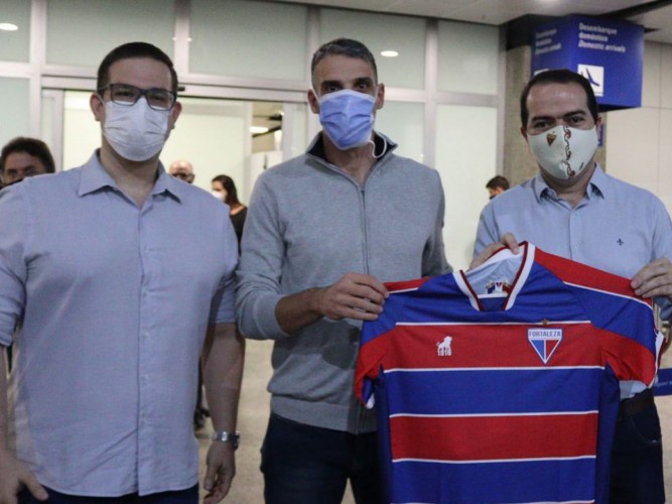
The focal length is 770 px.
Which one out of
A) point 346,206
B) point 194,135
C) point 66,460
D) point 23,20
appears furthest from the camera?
point 194,135

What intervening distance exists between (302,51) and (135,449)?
23.1ft

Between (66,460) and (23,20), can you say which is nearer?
(66,460)

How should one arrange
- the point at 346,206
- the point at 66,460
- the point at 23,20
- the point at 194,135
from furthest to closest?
the point at 194,135 > the point at 23,20 > the point at 346,206 > the point at 66,460

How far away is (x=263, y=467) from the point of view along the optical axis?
2.06 metres

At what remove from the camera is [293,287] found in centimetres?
203

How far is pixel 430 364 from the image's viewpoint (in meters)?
1.85

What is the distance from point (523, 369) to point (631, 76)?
7.74 meters

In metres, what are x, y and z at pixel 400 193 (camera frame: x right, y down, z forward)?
(0.17, -0.16, 2.09)

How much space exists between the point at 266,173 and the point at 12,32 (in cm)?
632

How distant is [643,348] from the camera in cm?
189

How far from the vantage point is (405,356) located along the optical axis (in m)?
1.83

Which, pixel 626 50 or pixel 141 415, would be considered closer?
pixel 141 415

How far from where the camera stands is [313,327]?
6.58 ft

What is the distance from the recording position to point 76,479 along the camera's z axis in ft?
5.58

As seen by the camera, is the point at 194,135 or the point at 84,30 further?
the point at 194,135

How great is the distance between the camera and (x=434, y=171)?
7.22 ft

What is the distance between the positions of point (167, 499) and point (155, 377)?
0.96 feet

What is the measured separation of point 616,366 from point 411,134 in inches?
280

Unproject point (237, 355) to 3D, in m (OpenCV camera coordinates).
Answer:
(-0.27, 0.28, 2.08)

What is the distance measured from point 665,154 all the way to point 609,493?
9.82 meters

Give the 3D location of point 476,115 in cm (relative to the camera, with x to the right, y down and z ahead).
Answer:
(164, -160, 902)

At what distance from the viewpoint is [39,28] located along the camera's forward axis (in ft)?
24.3
